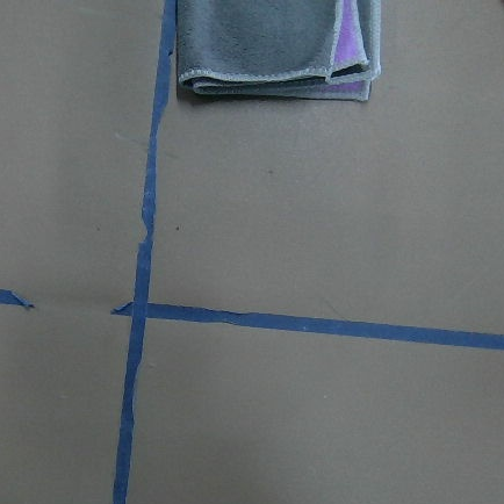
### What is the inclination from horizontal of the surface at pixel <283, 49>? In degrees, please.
10

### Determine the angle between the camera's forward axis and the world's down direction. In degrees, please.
6

